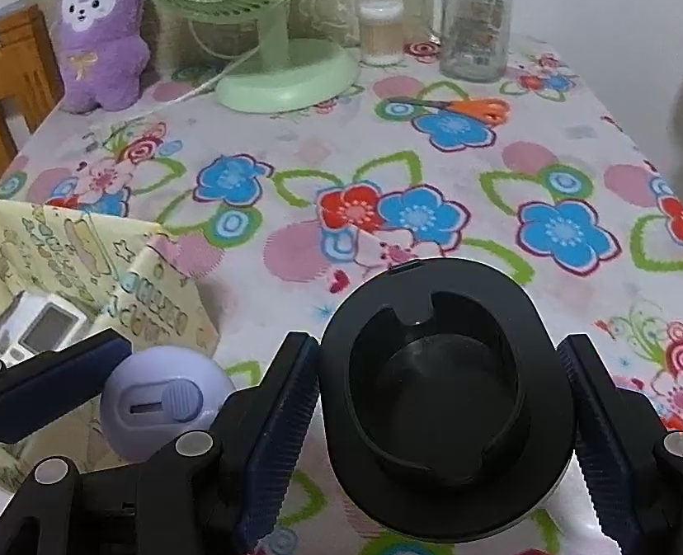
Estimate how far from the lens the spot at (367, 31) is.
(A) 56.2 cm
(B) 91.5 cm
(A) 56.2 cm
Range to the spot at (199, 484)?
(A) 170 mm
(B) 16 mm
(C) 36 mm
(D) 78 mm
(D) 78 mm
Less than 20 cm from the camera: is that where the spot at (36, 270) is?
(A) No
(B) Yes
(A) No
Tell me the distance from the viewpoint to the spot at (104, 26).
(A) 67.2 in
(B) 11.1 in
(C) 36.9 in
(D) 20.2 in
(D) 20.2 in
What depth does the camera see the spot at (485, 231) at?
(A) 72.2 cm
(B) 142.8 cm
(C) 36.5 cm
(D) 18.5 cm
(C) 36.5 cm
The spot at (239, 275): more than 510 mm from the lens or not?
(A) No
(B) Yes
(A) No
